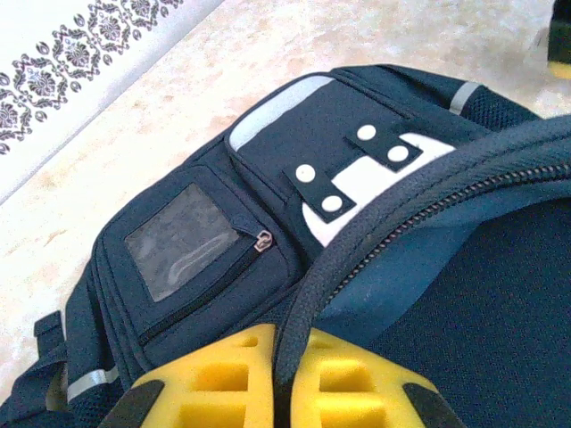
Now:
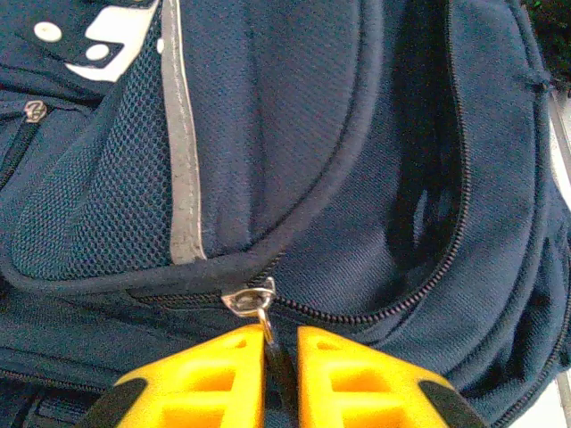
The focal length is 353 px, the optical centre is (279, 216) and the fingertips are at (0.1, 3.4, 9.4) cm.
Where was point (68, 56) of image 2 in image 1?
[309, 199]
